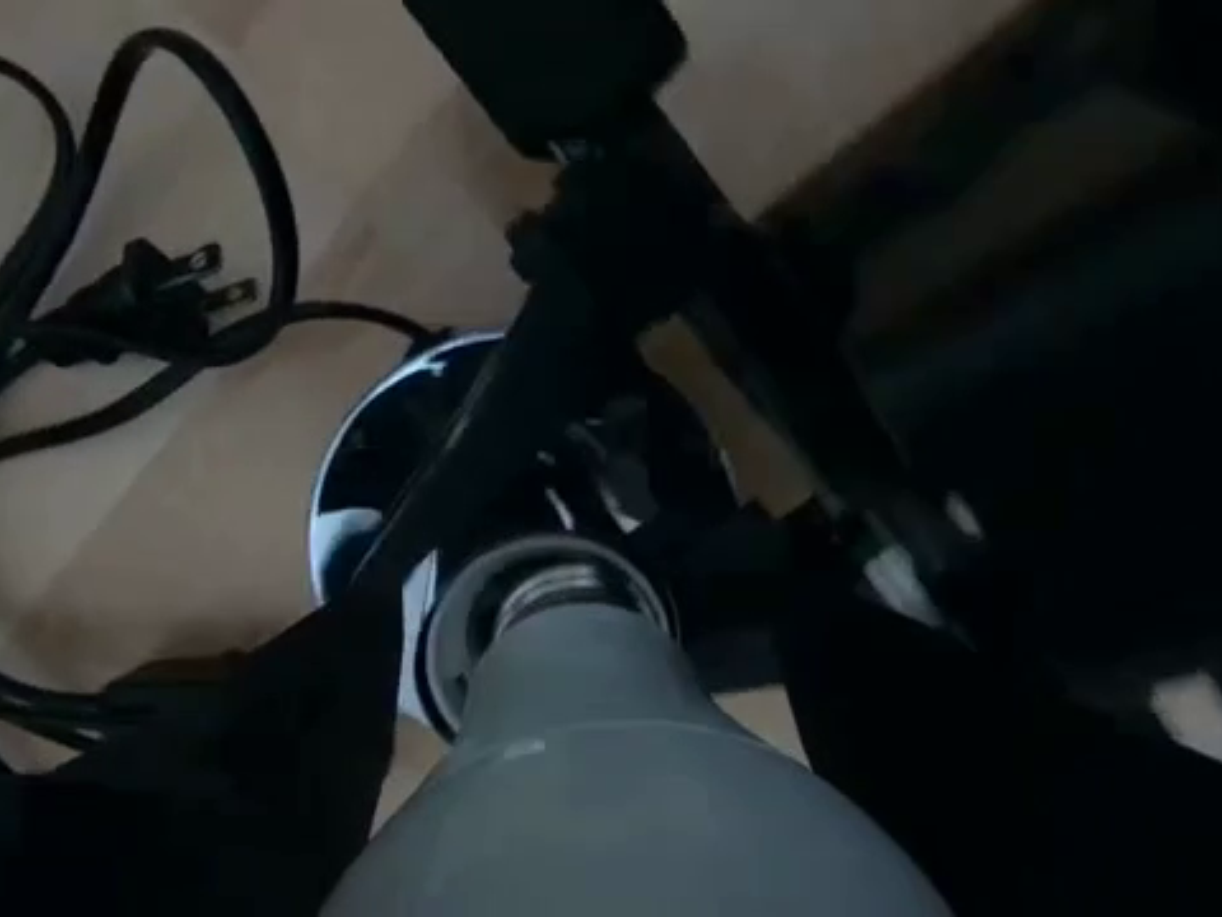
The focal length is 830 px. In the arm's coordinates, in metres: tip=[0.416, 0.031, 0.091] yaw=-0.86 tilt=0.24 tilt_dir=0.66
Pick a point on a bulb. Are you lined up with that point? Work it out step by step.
Bulb: at (619, 762)
Where the gripper would land: (587, 602)
Error right in the picture ≈ -0.002 m
Error up in the picture ≈ 0.002 m
Picture right, in the arm's axes = (cos(yaw), sin(yaw)) = (cos(-0.86), sin(-0.86)) = (0.652, -0.758)
Picture up, in the arm's axes = (-sin(yaw), cos(yaw)) = (0.758, 0.652)
Move = error right × picture right + error up × picture up = -0.002 × (0.652, -0.758) + 0.002 × (0.758, 0.652) = (0.000, 0.003) m
Target = tip + move = (0.416, 0.031) + (0.000, 0.003) = (0.416, 0.034) m
Distance to move = √(0.000² + 0.003²) = 0.003 m
Lined up (within 0.02 m)? 0.003 < 0.02, so yes
